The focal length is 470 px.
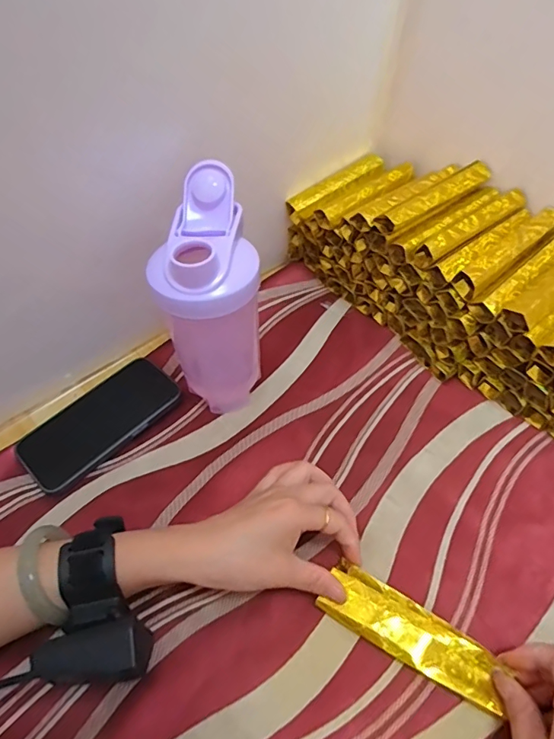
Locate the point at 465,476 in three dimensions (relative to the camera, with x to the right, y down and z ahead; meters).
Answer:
(0.160, 0.091, 0.403)

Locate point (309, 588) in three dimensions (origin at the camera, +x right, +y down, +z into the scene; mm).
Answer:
(22, 151, 328)

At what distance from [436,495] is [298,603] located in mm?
142

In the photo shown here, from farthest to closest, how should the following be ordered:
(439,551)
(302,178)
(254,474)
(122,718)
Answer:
(302,178) → (254,474) → (439,551) → (122,718)

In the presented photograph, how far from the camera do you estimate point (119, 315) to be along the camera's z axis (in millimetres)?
473

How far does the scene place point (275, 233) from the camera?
1.805 ft

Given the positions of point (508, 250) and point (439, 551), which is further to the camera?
point (508, 250)

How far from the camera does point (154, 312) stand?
0.50m

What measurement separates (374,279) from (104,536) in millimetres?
349

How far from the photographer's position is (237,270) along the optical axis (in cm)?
34.8

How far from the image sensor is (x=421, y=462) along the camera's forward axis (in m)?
0.41

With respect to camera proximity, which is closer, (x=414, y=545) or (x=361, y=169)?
(x=414, y=545)

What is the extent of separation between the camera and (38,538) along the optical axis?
0.33 m

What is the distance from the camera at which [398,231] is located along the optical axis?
0.45 meters

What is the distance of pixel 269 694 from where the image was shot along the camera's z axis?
308 mm

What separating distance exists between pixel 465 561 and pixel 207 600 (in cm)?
19.5

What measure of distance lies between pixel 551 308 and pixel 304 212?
0.27 metres

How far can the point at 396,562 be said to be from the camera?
35.8 centimetres

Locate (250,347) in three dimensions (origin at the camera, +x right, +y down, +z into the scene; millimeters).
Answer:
(-23, -20, 416)

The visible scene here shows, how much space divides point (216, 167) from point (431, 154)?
27.7cm

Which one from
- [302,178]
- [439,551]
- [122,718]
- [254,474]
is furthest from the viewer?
[302,178]

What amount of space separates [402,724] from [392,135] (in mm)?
543
